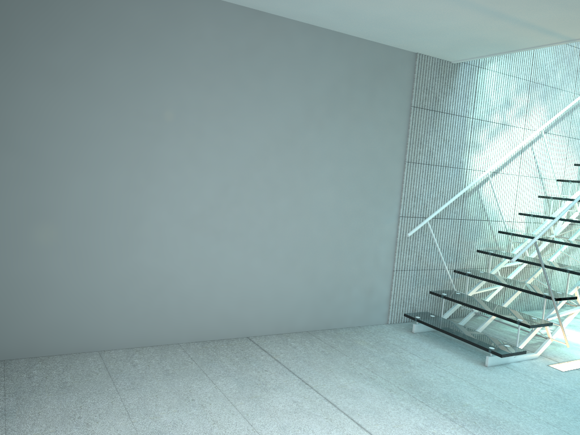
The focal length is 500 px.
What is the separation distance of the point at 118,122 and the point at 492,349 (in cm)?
253

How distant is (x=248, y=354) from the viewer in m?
2.88

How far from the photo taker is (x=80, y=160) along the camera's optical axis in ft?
8.47

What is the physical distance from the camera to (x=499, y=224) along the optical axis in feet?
14.0

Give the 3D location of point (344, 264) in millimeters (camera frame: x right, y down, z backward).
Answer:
(381, 447, -3498)

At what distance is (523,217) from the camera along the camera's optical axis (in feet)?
14.5

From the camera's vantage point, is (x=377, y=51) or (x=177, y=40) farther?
(x=377, y=51)

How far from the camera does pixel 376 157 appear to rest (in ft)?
11.6

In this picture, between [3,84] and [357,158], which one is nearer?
[3,84]

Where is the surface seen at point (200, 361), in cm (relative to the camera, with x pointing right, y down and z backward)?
(-48, 87, -271)

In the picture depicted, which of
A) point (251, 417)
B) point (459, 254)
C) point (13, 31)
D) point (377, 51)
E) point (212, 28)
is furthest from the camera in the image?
point (459, 254)

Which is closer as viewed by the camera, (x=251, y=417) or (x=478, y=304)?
(x=251, y=417)

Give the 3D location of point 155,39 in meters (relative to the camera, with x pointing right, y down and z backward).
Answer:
(-0.73, -0.87, -2.71)

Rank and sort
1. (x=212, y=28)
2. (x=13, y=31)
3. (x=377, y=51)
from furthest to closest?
(x=377, y=51) → (x=212, y=28) → (x=13, y=31)

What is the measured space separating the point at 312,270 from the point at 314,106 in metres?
1.09

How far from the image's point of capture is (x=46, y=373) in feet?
7.84

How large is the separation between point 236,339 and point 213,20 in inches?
75.0

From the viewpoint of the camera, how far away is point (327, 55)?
3258 millimetres

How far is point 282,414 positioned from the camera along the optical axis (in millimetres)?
2211

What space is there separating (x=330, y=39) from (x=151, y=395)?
2341 millimetres

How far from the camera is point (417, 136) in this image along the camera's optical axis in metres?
3.70

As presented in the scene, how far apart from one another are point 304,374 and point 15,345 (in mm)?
1473

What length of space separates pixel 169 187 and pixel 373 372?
5.04 ft
